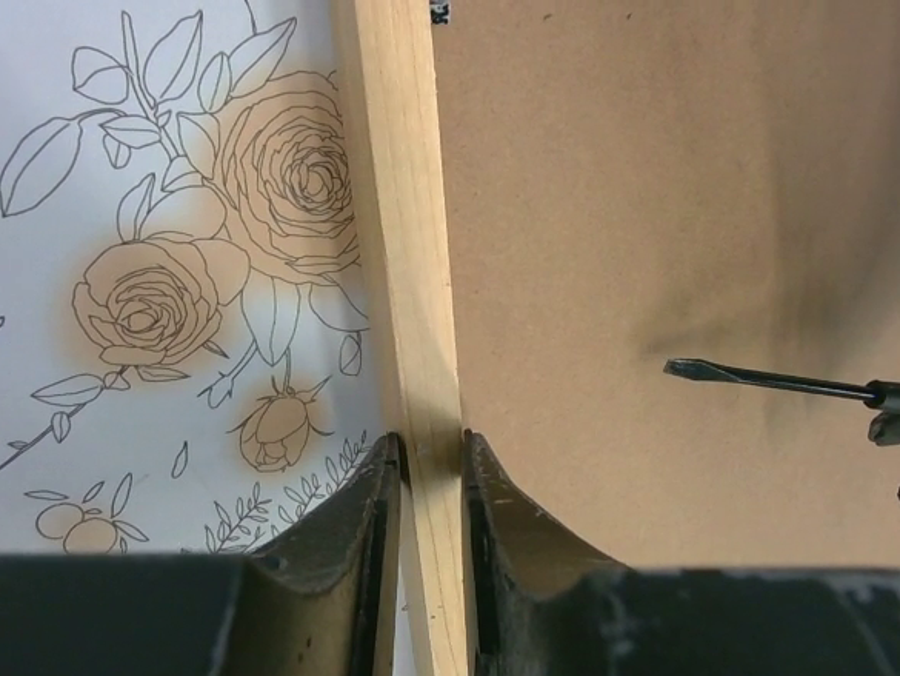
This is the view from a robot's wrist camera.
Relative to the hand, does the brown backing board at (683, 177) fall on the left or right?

I'd say right.

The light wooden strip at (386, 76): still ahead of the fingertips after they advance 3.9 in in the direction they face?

No.

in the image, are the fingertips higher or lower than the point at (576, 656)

The fingertips are higher in the image.

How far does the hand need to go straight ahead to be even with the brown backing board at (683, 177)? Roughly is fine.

I'd say 7 cm.

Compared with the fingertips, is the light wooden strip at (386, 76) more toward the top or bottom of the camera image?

The light wooden strip at (386, 76) is nearer the top of the camera image than the fingertips.

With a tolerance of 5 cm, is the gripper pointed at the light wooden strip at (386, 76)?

No.

